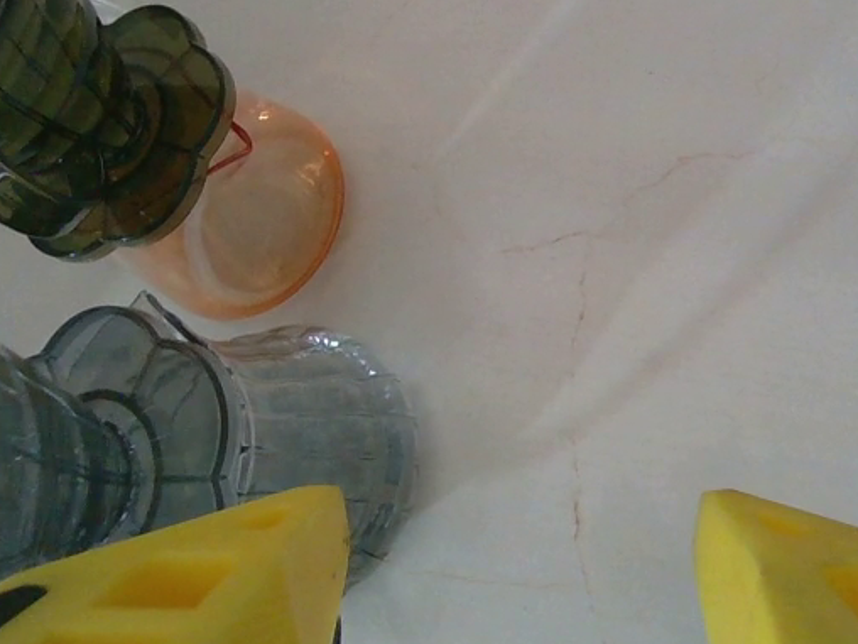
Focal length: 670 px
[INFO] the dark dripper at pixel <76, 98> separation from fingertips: 17 cm
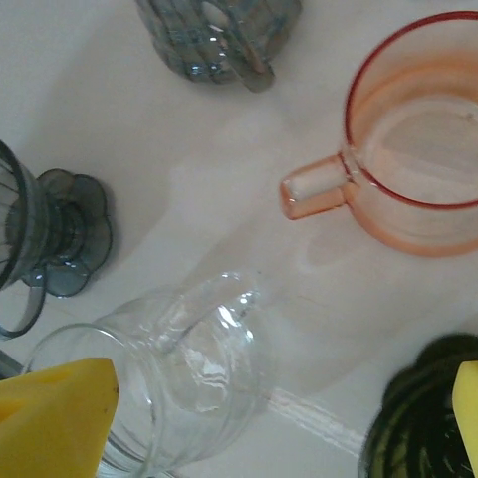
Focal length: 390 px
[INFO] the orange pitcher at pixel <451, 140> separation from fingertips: 18 cm
